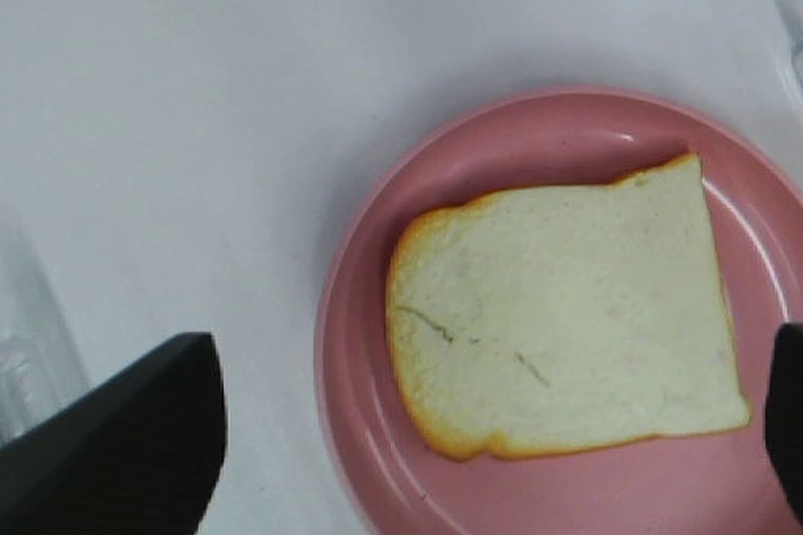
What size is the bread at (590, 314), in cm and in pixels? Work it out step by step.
Physical size ≈ 13.0 cm
Endpoints: (390, 354), (721, 289)
Size in the image = √((721 - 390)² + (354 - 289)²) = 337 px
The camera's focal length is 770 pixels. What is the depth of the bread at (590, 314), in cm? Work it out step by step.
Depth = focal length · physical size / size in the image = 770 · 13.0 / 337 = 29.7 cm
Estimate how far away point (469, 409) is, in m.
0.29
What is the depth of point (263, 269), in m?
0.31
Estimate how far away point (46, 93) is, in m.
0.31
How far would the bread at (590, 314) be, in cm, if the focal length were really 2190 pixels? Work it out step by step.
Depth = focal length · physical size / size in the image = 2190 · 13.0 / 337 = 84.5 cm
